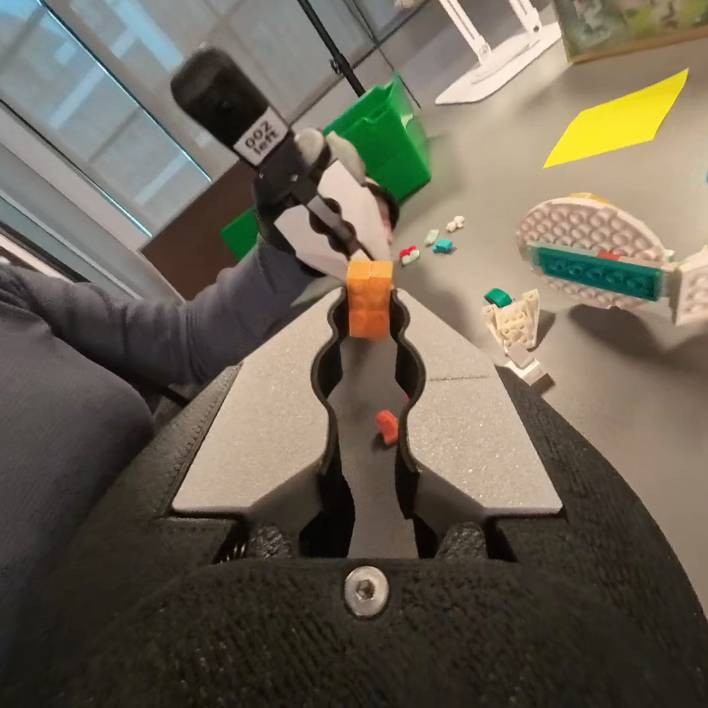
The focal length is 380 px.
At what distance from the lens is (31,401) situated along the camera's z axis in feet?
1.028

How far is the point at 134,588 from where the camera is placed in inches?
2.29

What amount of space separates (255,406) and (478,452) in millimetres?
48

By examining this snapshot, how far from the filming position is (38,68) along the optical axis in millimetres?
2478

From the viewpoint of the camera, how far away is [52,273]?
3.196ft

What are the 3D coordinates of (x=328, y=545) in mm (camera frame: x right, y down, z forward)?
(-11, 92, 194)

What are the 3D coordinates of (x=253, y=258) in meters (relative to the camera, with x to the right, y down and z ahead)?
(-0.100, -0.099, 0.384)

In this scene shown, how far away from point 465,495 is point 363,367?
8.42 inches

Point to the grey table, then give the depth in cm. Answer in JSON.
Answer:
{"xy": [673, 460], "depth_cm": 12.6}

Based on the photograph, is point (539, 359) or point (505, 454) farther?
point (539, 359)

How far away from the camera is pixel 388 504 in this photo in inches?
7.51

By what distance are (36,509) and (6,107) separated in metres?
3.633

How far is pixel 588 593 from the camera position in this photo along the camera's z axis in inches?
2.13

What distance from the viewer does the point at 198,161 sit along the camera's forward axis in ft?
9.381

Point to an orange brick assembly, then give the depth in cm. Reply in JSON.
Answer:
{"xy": [369, 299], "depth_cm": 13.7}

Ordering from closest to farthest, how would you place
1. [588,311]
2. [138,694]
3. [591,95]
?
[138,694]
[588,311]
[591,95]

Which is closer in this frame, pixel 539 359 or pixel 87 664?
pixel 87 664

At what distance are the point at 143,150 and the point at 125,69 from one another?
0.505 m

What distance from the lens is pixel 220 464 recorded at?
74 millimetres
